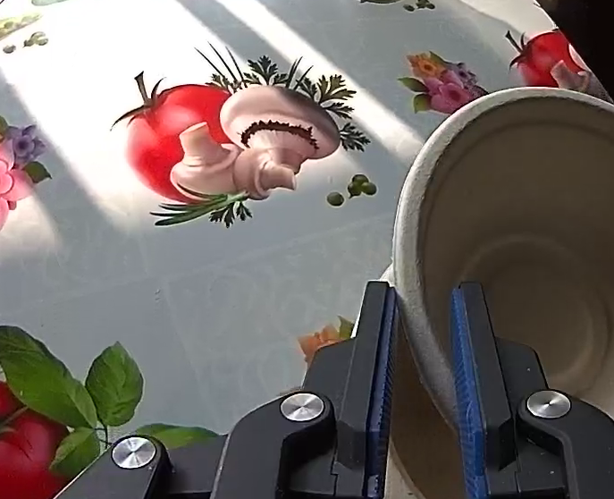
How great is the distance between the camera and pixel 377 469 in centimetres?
7.8

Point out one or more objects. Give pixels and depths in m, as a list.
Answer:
- tablecloth (84, 61): 0.246 m

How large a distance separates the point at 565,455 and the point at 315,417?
0.038 metres

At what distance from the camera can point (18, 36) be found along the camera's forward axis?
24.3cm

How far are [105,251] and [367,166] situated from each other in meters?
0.128

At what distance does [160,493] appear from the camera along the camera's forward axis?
2.95 inches

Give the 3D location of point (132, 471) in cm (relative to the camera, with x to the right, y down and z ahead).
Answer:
(-2.7, 3.3, 7.4)

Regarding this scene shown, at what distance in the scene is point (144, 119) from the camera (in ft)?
0.788

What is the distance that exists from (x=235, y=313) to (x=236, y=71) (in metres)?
0.127

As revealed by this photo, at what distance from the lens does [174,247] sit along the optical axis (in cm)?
21.7

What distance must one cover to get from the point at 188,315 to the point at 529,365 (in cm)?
14.2

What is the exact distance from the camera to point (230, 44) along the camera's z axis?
0.275 metres

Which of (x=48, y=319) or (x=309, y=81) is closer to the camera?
(x=48, y=319)

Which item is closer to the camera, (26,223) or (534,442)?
(534,442)

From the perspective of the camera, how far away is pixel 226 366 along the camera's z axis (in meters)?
0.200

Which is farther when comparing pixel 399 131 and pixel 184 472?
pixel 399 131

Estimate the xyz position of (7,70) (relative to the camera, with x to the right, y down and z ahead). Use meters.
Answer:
(-0.152, -0.079, 0.232)

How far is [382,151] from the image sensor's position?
266mm
